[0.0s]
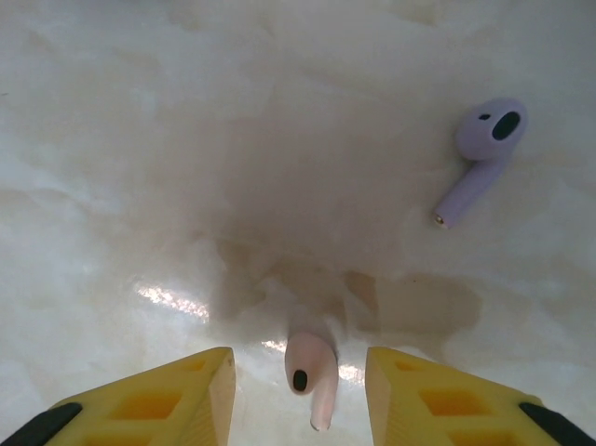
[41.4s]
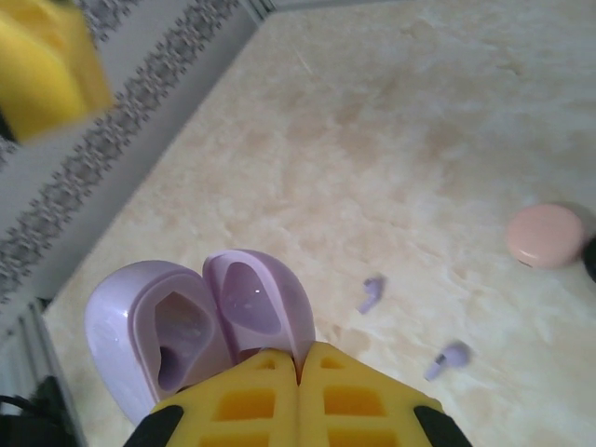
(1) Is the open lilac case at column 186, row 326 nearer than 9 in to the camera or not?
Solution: yep
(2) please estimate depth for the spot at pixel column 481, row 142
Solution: 13.4 in
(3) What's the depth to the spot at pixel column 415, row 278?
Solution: 12.3 in
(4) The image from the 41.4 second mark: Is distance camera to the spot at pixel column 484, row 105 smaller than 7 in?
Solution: nope
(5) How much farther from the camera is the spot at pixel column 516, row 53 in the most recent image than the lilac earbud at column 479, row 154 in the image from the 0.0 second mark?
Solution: 11.0 in
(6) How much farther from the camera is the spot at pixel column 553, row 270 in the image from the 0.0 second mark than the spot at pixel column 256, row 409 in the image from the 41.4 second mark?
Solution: 1.0 in
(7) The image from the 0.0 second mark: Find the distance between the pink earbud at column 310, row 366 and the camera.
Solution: 3.8 in
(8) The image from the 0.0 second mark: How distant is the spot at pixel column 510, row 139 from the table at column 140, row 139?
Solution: 3.5 in
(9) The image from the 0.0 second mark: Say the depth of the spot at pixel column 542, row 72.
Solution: 3.4 in
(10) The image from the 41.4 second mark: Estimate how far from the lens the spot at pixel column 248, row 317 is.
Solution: 3.8 in
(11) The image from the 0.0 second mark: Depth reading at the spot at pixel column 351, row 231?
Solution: 3.9 in
